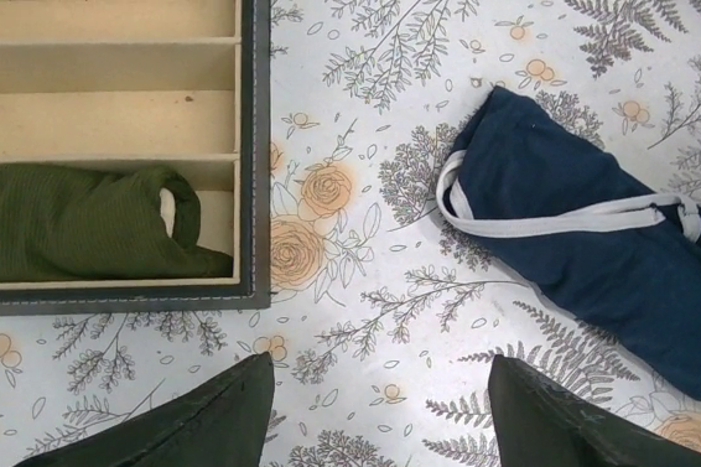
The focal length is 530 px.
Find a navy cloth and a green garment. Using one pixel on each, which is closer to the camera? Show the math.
Navy cloth: pixel (676, 294), depth: about 26.8 cm
Green garment: pixel (67, 226), depth: about 22.9 cm
Comparison: 22.9 < 26.8
Closer to the camera: green garment
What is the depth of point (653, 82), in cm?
30.9
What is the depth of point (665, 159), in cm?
30.3
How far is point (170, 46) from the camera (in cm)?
25.5
